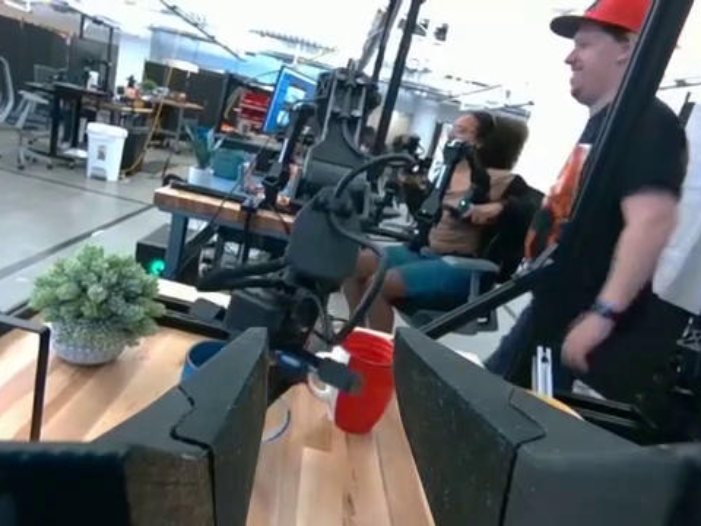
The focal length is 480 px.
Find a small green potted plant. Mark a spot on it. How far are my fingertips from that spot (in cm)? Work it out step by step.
Where the fingertips would meet: pixel (337, 349), depth ≈ 11.0 cm
Small green potted plant: pixel (94, 294), depth ≈ 53.1 cm
Ahead = object depth − fingertip depth = 53.1 − 11.0 = 42.1 cm
Right of the fingertips ≈ -23.5 cm
Down from the fingertips ≈ 1.2 cm
Total distance = √(ahead² + right² + down²) = √(42.1² + (-23.5)² + 1.2²) = 48.2 cm
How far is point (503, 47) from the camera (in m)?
4.437
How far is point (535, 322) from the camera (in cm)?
69.5
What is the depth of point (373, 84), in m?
0.580
